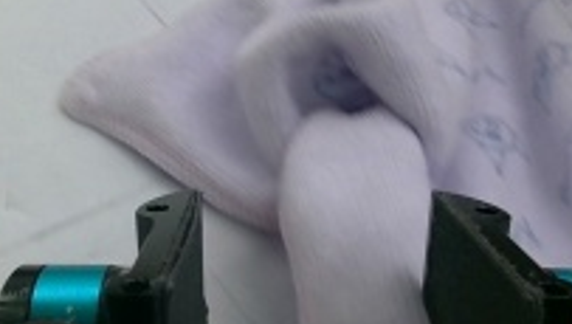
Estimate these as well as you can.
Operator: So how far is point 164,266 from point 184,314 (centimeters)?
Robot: roughly 0.8 centimeters
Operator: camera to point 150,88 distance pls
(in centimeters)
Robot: About 18.4 centimeters.
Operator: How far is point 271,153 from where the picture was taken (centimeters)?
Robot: It's roughly 16.8 centimeters from the lens.
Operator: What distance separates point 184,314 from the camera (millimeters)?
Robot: It's about 79 millimeters away.
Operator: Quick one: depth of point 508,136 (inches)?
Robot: The depth is 7.9 inches.
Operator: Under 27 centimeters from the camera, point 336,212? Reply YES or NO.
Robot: YES
